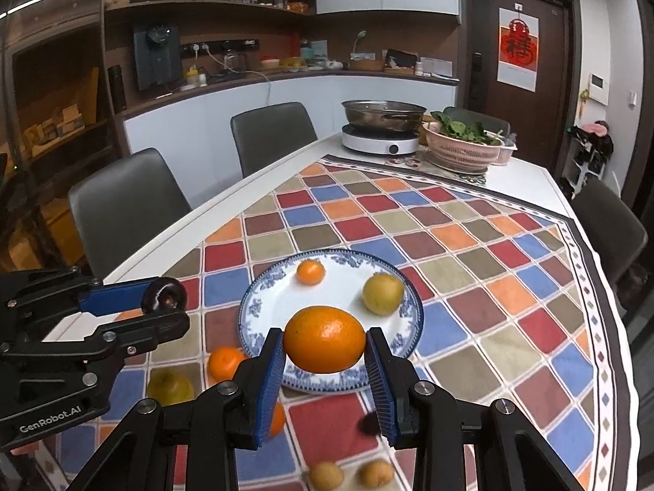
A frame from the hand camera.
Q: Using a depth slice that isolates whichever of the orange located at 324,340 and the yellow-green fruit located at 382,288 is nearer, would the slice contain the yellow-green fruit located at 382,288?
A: No
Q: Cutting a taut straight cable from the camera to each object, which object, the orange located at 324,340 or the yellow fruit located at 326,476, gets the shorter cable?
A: The orange
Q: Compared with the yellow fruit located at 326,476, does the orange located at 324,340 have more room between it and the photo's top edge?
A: No
